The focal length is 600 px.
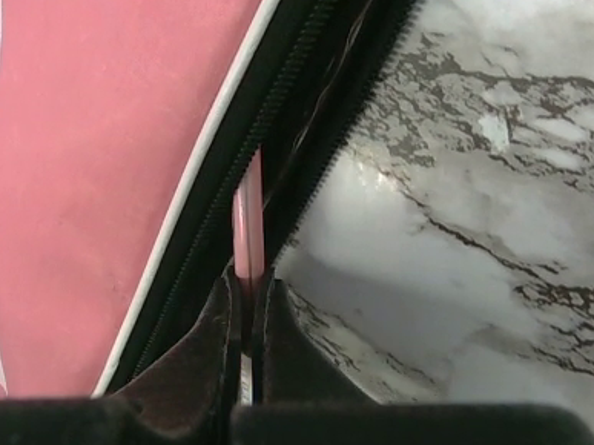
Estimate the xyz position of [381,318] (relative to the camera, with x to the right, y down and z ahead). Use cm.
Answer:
(2.0, 2.3, 14.7)

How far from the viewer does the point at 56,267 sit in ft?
0.612

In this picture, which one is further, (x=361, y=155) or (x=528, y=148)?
(x=361, y=155)

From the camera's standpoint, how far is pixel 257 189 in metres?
0.140

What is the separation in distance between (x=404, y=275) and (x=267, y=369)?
0.188ft

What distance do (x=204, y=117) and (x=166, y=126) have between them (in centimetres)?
1.3

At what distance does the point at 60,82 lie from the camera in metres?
0.163

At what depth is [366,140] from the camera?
0.445 feet

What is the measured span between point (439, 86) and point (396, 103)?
0.40 inches

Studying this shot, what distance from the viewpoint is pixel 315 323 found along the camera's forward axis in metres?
0.158

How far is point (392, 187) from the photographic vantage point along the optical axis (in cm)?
13.5

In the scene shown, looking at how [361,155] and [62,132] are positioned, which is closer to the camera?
[361,155]

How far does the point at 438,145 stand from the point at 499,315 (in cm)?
3.9

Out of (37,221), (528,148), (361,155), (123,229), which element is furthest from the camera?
(37,221)

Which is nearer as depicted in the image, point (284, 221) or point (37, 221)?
point (284, 221)

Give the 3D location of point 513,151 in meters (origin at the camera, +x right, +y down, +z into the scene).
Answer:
(0.042, -0.014, 0.119)

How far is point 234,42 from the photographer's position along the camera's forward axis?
0.420 feet

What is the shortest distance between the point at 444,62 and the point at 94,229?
4.21 inches

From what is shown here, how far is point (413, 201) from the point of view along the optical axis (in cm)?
13.3

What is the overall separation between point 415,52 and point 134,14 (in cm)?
6.7

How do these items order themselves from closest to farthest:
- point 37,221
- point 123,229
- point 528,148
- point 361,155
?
point 528,148, point 361,155, point 123,229, point 37,221

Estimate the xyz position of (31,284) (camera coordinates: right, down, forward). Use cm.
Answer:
(-8.8, 2.1, 19.7)

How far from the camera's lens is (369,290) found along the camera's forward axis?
5.76 inches
